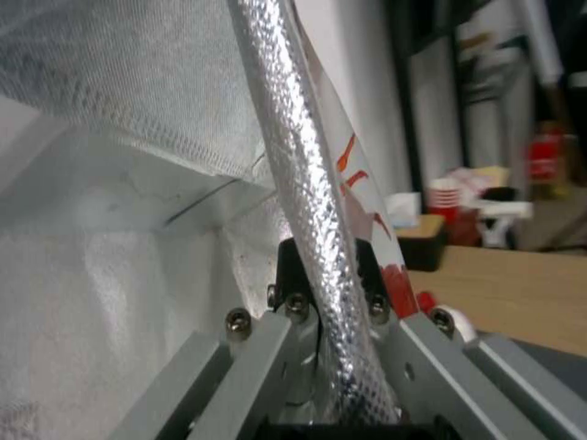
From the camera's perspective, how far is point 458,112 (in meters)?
1.122

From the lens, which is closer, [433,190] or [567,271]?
[567,271]

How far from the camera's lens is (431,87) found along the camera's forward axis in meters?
0.954

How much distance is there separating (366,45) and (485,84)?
999mm

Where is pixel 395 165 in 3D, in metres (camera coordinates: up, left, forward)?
(0.131, -0.309, 0.908)

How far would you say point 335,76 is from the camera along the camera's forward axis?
0.757m

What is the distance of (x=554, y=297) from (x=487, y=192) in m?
0.515

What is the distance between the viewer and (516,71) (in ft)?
5.454

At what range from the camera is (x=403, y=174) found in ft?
3.074

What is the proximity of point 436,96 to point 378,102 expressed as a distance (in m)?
0.292

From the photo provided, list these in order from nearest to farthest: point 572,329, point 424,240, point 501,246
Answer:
point 572,329
point 424,240
point 501,246

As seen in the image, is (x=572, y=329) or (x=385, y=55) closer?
(x=572, y=329)

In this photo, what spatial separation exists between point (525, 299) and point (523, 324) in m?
0.060

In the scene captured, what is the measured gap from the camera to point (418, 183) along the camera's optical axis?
0.864m

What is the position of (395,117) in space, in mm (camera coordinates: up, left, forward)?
(235, -300, 887)

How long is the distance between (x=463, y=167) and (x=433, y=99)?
318 mm

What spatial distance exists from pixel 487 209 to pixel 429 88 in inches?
13.66

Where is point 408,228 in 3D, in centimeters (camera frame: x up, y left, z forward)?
(-1.2, -28.8, 75.5)

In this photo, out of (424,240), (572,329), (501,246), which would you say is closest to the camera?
(572,329)

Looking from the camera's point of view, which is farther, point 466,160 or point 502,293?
point 466,160

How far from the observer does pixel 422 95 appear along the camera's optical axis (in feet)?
2.985

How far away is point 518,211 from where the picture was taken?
3.009ft

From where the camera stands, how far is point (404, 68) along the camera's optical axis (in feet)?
2.510
